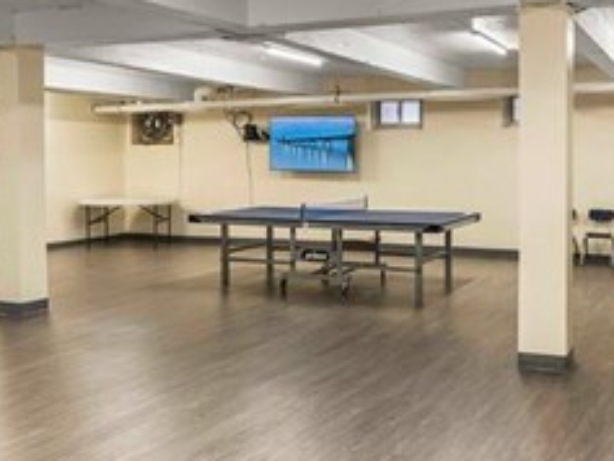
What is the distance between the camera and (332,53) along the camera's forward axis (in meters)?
8.25

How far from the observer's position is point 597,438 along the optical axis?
4.19 meters

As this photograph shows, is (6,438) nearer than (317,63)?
Yes

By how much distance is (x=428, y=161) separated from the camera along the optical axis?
12201mm

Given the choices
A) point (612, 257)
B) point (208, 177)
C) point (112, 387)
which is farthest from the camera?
point (208, 177)

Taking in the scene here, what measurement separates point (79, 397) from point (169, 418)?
2.50 feet

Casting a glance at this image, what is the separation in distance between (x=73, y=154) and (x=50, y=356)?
826 centimetres

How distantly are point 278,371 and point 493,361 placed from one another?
61.5 inches

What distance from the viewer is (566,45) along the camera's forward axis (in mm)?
5380

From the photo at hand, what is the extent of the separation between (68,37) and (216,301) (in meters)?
3.02

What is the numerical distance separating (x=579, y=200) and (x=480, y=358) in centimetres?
616

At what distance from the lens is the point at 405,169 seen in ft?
40.6

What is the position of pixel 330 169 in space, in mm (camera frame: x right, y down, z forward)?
(398, -1014, 12769)

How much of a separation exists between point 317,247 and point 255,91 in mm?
4867

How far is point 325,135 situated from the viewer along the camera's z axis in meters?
12.6

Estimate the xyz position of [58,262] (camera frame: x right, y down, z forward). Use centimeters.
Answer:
(-355, 42, 1181)

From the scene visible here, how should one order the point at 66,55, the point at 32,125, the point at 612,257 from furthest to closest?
the point at 612,257 → the point at 66,55 → the point at 32,125

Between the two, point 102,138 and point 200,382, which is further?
point 102,138

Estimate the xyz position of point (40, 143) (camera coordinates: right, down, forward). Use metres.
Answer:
(-2.55, -0.86, 7.78)

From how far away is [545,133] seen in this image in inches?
215

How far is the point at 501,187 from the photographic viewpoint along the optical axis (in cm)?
1165

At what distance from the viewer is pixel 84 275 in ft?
34.4
